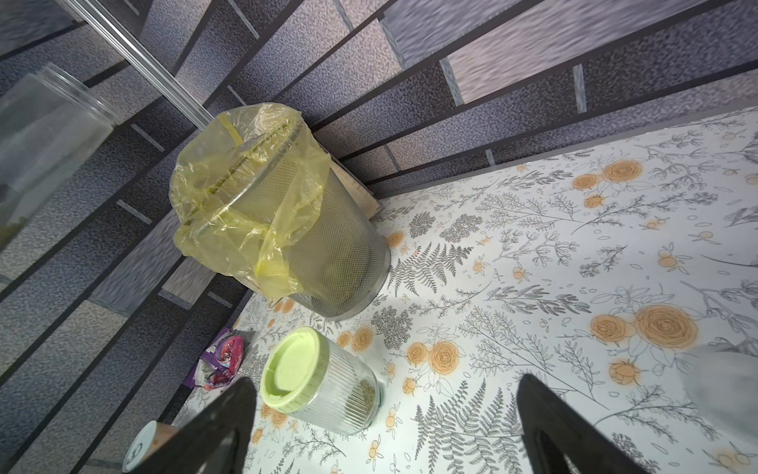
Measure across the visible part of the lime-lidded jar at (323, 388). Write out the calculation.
Physical span ≈ 14.3 cm
Opposite edges: (271, 354), (371, 420)
Apparent span = √((371 − 271)² + (420 − 354)²) = 120 px
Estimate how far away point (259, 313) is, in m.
0.669
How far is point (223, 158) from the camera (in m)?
0.459
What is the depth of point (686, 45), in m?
0.329
